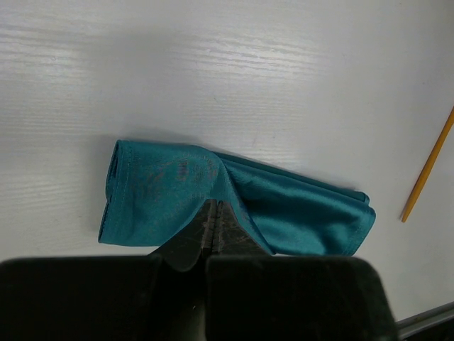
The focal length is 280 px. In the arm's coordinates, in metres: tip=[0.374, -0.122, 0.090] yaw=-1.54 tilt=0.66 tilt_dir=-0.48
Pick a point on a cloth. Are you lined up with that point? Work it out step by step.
Cloth: at (159, 182)
Where the gripper would land if lowered vertically: (193, 174)
Gap right in the image ~ -0.024 m
Gap up in the image ~ -0.003 m
Image right, in the arm's axes = (cos(yaw), sin(yaw)) = (cos(-1.54), sin(-1.54)) = (0.031, -1.000)
Image up, in the arm's axes = (-sin(yaw), cos(yaw)) = (1.000, 0.031)
Move = gap right * image right + gap up * image up = -0.024 * (0.031, -1.000) + (-0.003) * (1.000, 0.031) = (-0.004, 0.024) m
Goal = tip + move = (0.374, -0.122) + (-0.004, 0.024) = (0.370, -0.098) m
Length of the move = sqrt((-0.004)**2 + 0.024**2) = 0.024 m
Lined up (within 0.02 m)? 0.024 >= 0.02, so no
